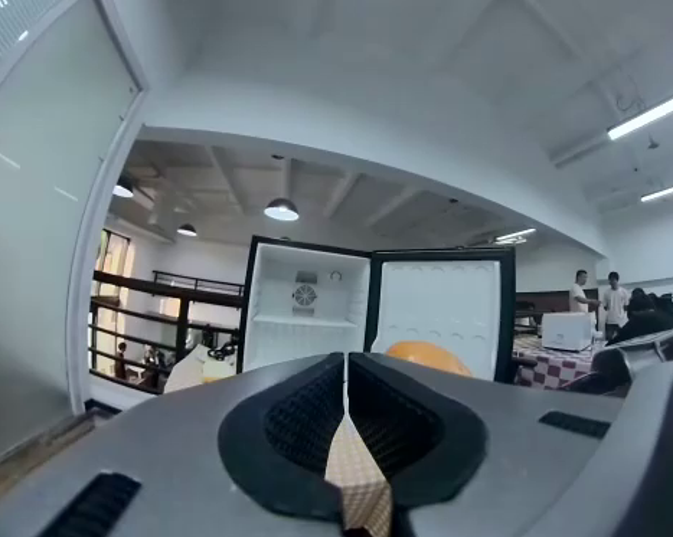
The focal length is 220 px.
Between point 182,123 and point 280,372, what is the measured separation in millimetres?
2152

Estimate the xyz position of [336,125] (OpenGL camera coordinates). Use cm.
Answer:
(-0.8, 125.3, -167.5)

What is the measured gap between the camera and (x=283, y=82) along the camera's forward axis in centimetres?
159.5

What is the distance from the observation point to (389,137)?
1.79m

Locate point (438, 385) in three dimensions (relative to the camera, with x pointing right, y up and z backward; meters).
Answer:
(0.039, -0.046, -0.074)

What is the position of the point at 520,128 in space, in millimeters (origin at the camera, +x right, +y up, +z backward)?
(2904, 2142, -2346)

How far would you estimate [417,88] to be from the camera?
1928 millimetres

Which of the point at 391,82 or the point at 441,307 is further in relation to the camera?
the point at 391,82

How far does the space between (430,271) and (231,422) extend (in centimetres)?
63.1

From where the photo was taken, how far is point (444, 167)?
75.47 inches

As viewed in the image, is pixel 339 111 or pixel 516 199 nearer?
pixel 339 111

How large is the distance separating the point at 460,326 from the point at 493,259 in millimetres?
199

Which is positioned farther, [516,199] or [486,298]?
[516,199]

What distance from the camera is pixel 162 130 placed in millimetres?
1324

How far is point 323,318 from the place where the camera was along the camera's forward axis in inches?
35.78

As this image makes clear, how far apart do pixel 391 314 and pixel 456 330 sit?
19.9 centimetres

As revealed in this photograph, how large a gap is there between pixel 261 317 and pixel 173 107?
2.02 metres

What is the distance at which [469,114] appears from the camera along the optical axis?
2094 millimetres

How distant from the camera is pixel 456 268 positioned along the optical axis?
561 mm

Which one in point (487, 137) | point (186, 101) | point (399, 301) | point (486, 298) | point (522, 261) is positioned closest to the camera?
point (486, 298)

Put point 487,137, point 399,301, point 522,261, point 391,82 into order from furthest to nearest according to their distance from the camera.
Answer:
point 522,261, point 487,137, point 391,82, point 399,301

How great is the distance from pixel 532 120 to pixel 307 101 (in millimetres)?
3510

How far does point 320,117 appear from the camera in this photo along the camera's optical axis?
1649mm
